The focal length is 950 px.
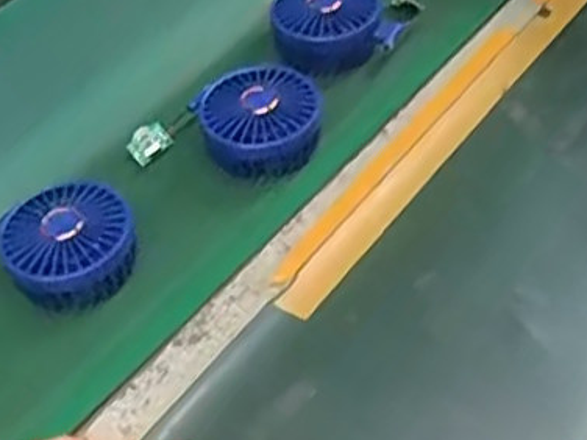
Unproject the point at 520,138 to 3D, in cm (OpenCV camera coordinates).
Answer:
(16.4, -5.9, 69.3)

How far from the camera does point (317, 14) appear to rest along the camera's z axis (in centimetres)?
76.2

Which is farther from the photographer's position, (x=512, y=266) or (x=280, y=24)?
(x=280, y=24)

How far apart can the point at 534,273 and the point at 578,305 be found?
0.034m

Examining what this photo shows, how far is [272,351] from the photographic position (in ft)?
1.911

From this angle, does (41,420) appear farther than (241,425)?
Yes

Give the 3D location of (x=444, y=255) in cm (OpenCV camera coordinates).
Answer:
(9.8, 2.3, 62.0)

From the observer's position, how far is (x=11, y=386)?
719mm

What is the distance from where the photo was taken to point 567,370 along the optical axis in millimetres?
576

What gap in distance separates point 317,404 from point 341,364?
0.031 m

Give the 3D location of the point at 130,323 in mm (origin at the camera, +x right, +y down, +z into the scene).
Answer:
(-125, 80, 724)

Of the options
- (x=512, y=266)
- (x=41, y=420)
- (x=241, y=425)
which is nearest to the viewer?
(x=241, y=425)

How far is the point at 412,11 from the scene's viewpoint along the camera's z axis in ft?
2.699

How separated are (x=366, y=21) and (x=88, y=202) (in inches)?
11.05

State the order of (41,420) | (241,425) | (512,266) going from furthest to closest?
(41,420) → (512,266) → (241,425)

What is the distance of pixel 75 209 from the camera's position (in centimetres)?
62.8

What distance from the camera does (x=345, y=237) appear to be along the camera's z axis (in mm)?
636

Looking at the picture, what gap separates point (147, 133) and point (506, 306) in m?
0.294

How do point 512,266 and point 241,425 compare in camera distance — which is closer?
point 241,425

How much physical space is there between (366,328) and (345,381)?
0.121 feet

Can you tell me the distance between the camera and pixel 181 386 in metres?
0.569

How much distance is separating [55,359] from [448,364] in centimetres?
31.3

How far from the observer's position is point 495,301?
606 mm
